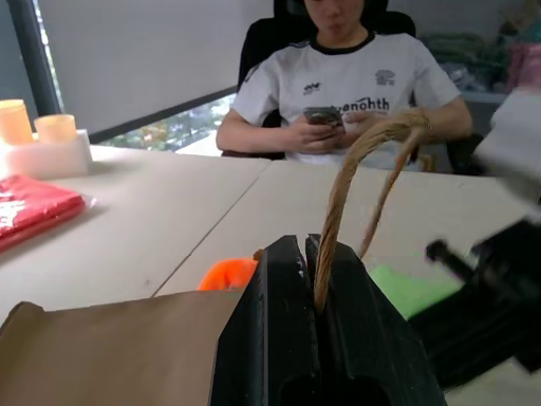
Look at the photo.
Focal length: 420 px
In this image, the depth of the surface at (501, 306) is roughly 16.4 cm.
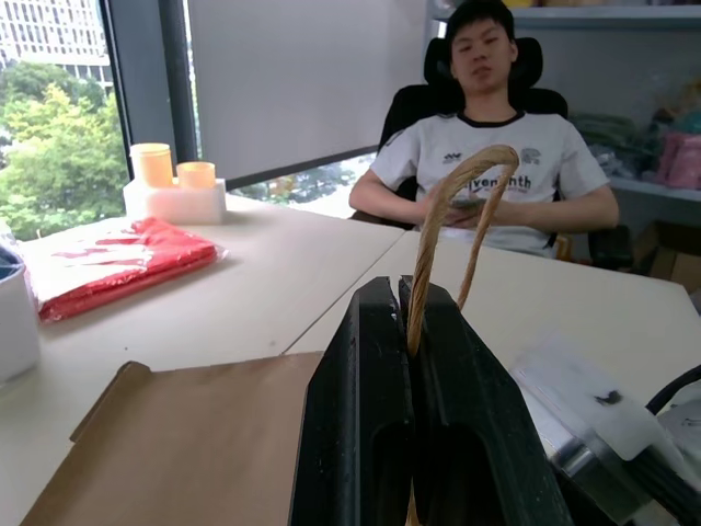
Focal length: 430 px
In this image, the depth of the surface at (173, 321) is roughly 44.5 cm.
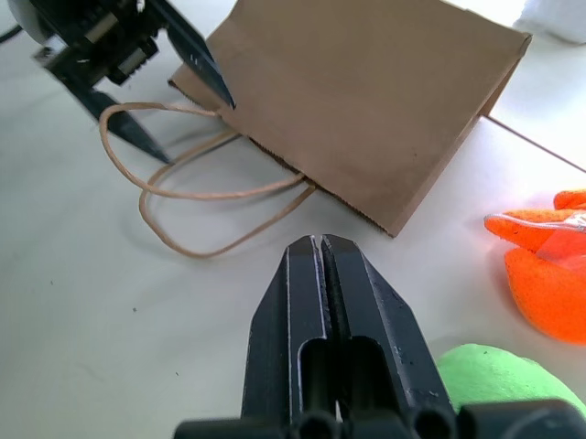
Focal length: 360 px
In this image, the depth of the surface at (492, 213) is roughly 23.7 cm.
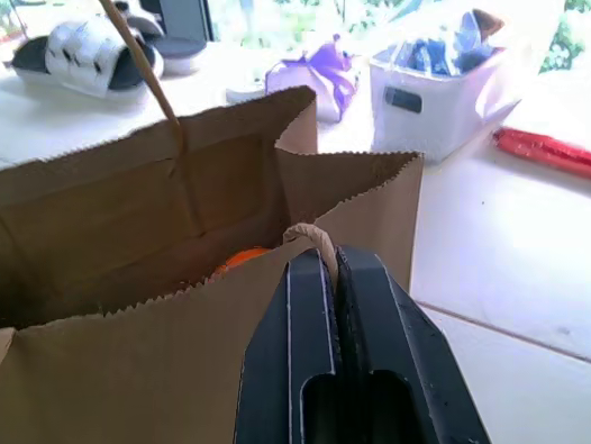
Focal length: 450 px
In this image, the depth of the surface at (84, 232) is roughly 27.3 cm.
